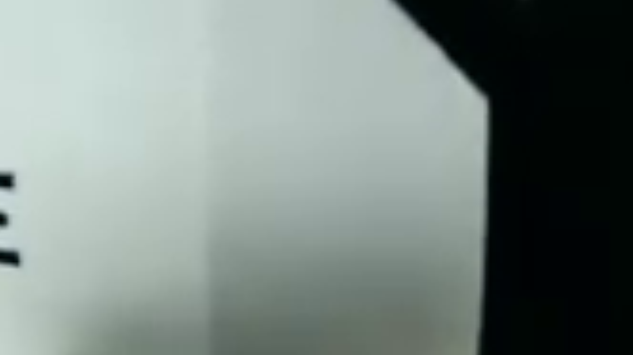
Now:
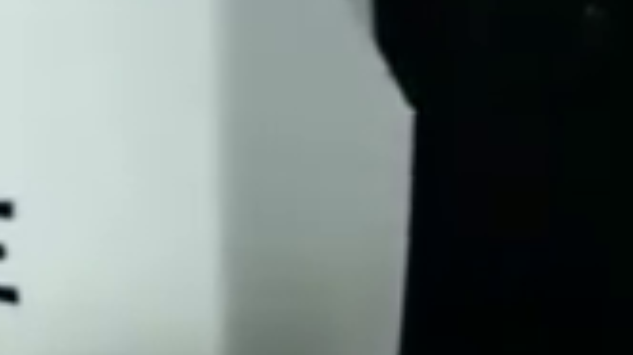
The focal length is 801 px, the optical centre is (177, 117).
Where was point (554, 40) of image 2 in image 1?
[499, 18]
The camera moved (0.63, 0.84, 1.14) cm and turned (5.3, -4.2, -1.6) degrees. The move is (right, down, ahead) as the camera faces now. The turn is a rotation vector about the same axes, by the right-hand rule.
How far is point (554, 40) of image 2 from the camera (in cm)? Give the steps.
Same point in image 1: (499, 18)
Lens distortion: too large to triangulate
Depth ≈ 11.2 cm
